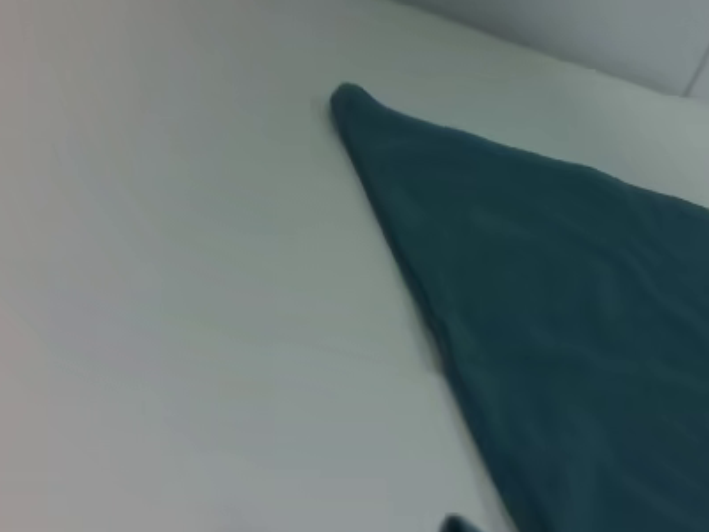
Let me know the depth of point [367, 325]. In centimetres, please.
Answer: 41.1
Camera-to-point [68, 385] range? In centimetres, please.
Answer: 31.4
Does point [491, 410] or point [155, 0] sit farther from the camera?
Answer: point [155, 0]
Identify whichever of point [146, 488] and point [704, 130] lies farther from the camera.
Answer: point [704, 130]
Please report the distance between the lens and point [151, 36]. In centimetres, please.
Answer: 60.4
Tell me the distance between point [151, 36] and point [146, 488]. In centimetres, please.
Answer: 37.0
